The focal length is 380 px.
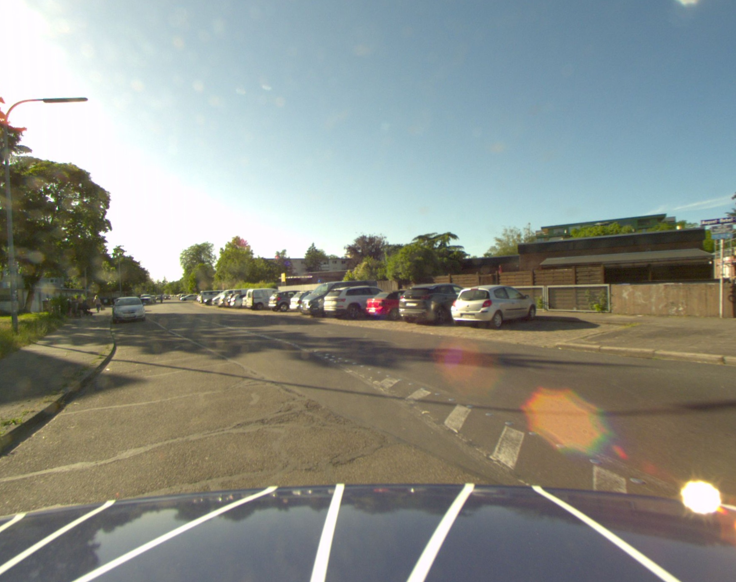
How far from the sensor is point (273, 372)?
772cm

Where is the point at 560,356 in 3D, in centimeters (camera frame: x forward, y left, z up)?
(904, -432, -149)

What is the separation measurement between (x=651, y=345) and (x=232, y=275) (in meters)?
69.4

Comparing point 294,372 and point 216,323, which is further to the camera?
point 216,323

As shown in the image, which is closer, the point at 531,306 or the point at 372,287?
the point at 531,306

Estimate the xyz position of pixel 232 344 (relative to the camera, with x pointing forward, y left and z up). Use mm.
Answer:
(11779, 4322, -1684)

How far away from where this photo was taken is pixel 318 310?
21106mm

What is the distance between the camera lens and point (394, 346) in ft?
35.0

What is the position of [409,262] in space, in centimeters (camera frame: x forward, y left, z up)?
(2425, -244, 176)

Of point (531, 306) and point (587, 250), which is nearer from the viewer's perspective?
point (531, 306)

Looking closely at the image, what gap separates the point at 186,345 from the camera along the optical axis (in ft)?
38.6

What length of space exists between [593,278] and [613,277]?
1885 mm

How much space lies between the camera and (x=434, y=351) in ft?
31.8

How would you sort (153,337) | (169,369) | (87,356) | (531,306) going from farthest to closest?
(531,306)
(153,337)
(87,356)
(169,369)

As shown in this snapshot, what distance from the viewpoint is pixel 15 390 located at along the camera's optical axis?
21.1ft

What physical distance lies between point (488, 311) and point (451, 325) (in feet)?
7.87

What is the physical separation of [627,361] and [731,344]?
8.76ft

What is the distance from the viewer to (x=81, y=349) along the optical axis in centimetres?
1137

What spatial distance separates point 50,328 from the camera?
15.9 metres

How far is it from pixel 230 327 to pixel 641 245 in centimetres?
1970

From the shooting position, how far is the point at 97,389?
6.84 metres

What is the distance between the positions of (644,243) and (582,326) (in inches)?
327

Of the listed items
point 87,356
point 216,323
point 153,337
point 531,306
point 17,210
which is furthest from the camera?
point 17,210
